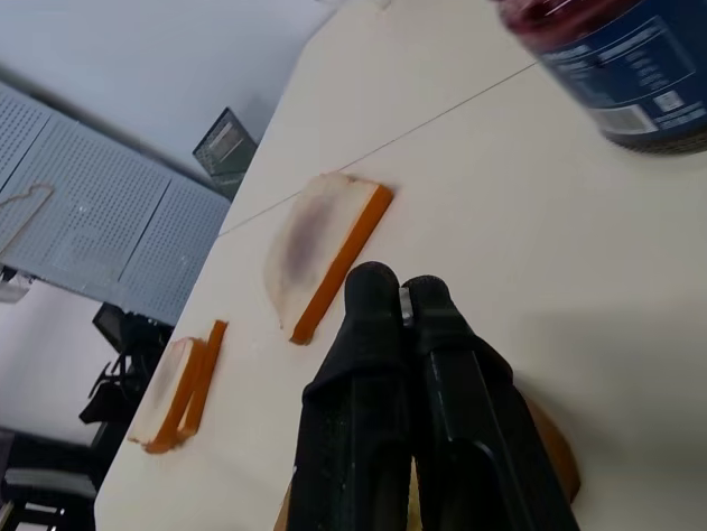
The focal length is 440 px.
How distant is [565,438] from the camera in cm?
11.8

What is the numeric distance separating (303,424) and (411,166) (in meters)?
0.220

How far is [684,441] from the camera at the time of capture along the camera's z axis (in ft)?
0.316

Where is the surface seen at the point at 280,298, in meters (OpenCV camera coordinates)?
(-0.050, 0.023, 0.306)

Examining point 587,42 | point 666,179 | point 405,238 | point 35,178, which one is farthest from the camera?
point 35,178

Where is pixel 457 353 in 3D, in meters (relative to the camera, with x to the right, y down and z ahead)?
(0.016, 0.014, 0.068)

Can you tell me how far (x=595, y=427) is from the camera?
0.368ft

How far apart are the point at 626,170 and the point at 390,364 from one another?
123 mm

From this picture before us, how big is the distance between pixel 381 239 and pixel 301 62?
629 millimetres

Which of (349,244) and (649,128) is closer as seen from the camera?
(649,128)

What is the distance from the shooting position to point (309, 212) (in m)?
0.331

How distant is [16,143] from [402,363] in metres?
1.592

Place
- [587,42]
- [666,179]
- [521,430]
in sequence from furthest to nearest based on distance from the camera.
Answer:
[666,179] → [587,42] → [521,430]

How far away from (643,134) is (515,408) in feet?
0.352

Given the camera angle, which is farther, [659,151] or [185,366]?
[185,366]

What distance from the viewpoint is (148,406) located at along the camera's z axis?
0.460 meters

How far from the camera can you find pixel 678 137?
12.3cm

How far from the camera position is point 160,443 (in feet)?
1.247

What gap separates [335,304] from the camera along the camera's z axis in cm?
26.3

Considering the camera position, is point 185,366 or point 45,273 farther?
point 45,273

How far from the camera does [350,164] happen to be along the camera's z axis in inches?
13.58

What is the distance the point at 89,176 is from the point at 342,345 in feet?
5.089

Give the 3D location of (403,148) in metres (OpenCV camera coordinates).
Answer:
(0.033, -0.075, 0.282)
